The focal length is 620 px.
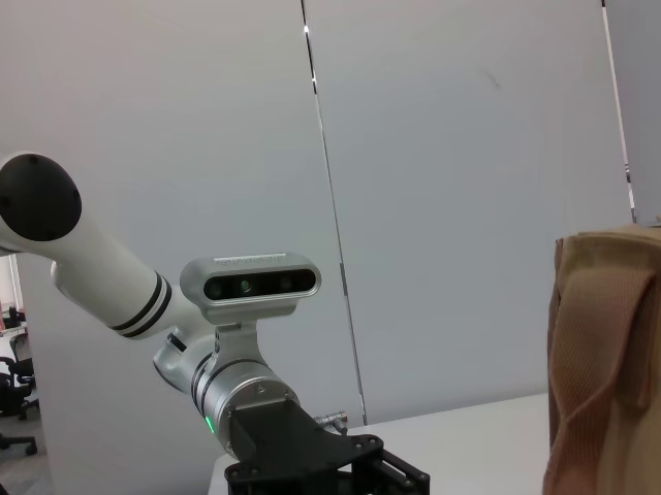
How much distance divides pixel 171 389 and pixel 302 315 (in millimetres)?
191

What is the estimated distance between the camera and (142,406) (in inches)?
31.64

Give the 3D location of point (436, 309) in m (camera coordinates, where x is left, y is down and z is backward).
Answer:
(-0.132, 0.082, -0.837)

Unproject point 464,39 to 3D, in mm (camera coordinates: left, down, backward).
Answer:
(-167, -276, -829)

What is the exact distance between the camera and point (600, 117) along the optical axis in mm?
846

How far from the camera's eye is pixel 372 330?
0.831 metres

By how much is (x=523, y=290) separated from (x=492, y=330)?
6.9cm

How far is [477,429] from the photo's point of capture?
0.760 m

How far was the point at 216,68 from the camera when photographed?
31.68 inches

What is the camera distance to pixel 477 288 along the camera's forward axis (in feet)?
2.759

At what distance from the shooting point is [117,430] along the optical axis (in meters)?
0.801

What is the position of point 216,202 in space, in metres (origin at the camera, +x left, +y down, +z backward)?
(0.157, -0.060, -0.808)

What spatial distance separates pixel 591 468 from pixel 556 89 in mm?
642

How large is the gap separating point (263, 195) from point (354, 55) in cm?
21.8

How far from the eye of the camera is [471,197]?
2.742ft

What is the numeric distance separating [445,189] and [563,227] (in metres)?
0.168

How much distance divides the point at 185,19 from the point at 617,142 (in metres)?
0.590

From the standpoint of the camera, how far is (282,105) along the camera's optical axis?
812 mm
